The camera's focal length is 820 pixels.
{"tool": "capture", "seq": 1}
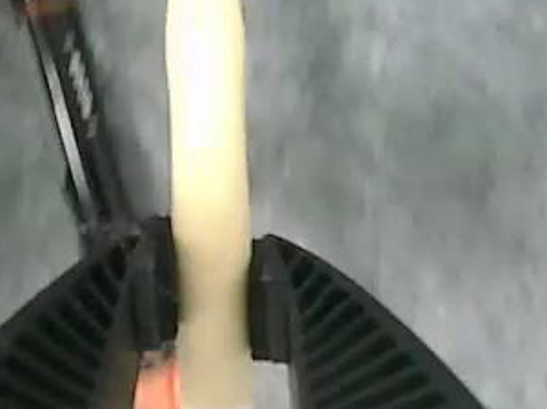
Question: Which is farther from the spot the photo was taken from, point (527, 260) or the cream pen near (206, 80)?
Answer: point (527, 260)

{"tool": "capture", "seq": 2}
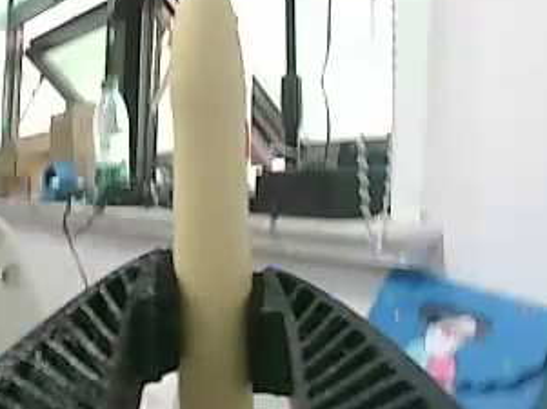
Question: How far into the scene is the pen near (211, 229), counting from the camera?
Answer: ~0.125 m

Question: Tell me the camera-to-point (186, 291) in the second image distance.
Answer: ~0.127 m

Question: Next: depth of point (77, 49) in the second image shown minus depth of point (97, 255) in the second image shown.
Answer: ~0.335 m

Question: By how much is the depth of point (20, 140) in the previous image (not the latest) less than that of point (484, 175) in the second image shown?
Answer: 0.494 m

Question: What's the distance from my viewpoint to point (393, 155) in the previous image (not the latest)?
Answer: ~0.150 m

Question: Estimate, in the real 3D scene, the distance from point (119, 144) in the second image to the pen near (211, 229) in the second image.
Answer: ~1.277 m

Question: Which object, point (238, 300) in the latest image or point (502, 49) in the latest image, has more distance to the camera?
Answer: point (502, 49) in the latest image

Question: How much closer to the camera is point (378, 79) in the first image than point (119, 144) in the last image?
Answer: 1.227 m

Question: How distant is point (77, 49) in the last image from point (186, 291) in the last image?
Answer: ~1.613 m

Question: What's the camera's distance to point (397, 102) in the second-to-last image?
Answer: ~0.147 m

